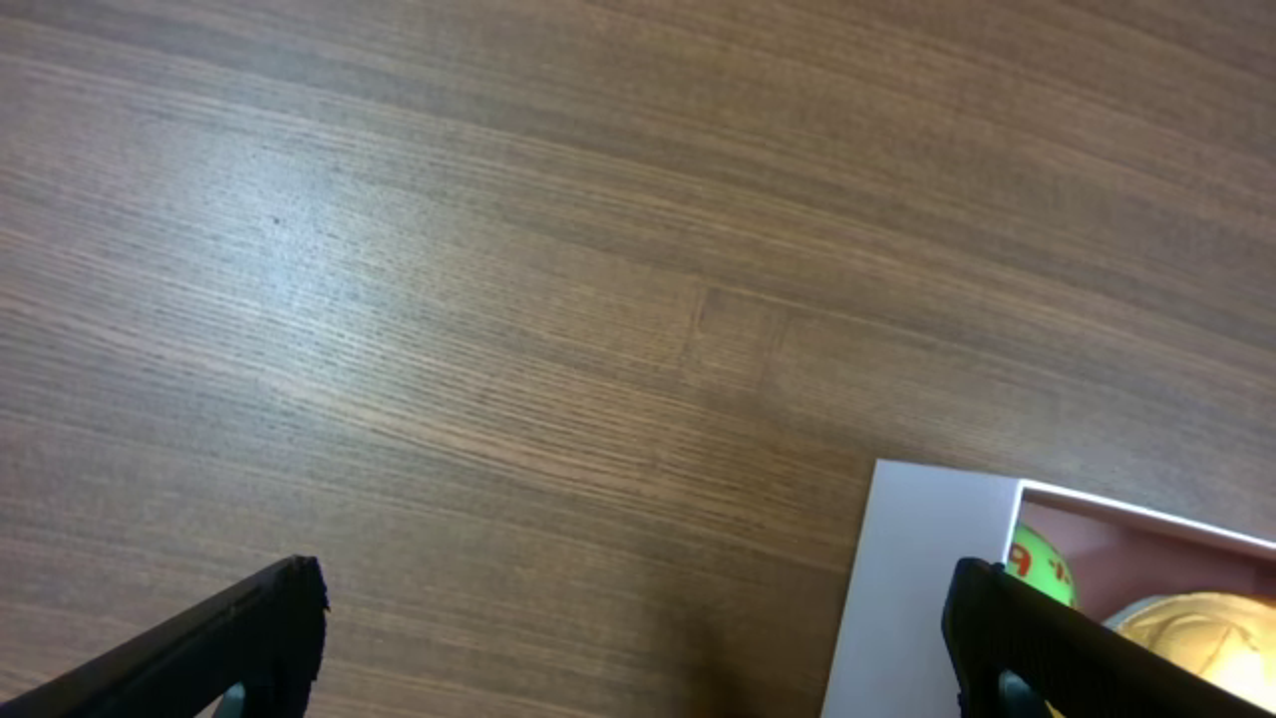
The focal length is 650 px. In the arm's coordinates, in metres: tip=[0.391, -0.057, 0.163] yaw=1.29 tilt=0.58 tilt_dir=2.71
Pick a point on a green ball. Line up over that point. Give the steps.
Green ball: at (1039, 567)
Going straight down, the gripper lands at: (596, 490)
Offset right in the picture ≈ 0.151 m
Offset up in the picture ≈ -0.022 m
Picture right, in the arm's axes = (cos(yaw), sin(yaw)) = (cos(1.29), sin(1.29)) = (0.277, 0.961)
Picture up, in the arm's axes = (-sin(yaw), cos(yaw)) = (-0.961, 0.277)
Move = offset right × picture right + offset up × picture up = 0.151 × (0.277, 0.961) + (-0.022) × (-0.961, 0.277) = (0.063, 0.139) m
New position = tip + move = (0.391, -0.057) + (0.063, 0.139) = (0.454, 0.082) m
Distance to move = √(0.063² + 0.139²) = 0.153 m
Already lined up (within 0.02 m)? 0.153 ≥ 0.02, so no
